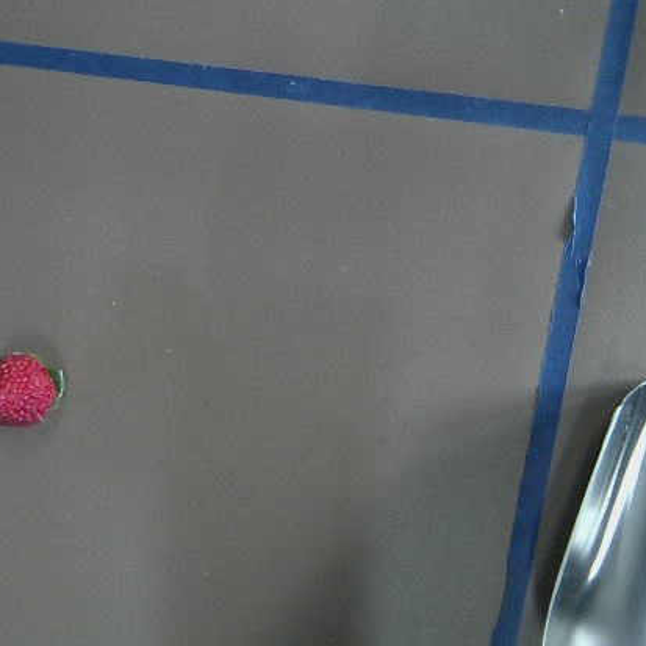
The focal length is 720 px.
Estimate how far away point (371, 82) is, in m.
0.294
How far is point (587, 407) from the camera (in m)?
0.285
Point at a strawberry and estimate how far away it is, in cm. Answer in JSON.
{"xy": [19, 388], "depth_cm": 29.7}
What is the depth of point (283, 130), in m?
0.300
